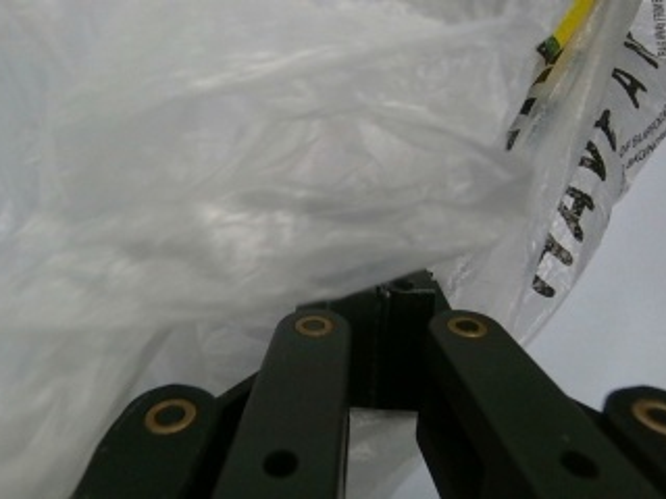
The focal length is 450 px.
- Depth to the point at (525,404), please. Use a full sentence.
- The point at (525,404) appears at a camera distance of 5.6 centimetres.
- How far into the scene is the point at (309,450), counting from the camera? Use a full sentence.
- The camera is separated from the point at (309,450) by 5.1 centimetres.
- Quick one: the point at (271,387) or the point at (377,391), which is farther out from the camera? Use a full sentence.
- As for the point at (377,391) and the point at (271,387), the farther away is the point at (377,391).
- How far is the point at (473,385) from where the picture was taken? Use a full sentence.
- The point at (473,385) lies at roughly 6.0 centimetres from the camera.
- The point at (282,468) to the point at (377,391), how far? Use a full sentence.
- Measured point to point, the point at (282,468) and the point at (377,391) are 3.4 centimetres apart.
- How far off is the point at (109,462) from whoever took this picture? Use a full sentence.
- The distance from the camera to the point at (109,462) is 5.0 centimetres.
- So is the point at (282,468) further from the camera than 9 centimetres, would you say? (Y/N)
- N
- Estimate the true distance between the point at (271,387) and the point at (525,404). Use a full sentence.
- A straight line from the point at (271,387) to the point at (525,404) would be 3.2 centimetres long.
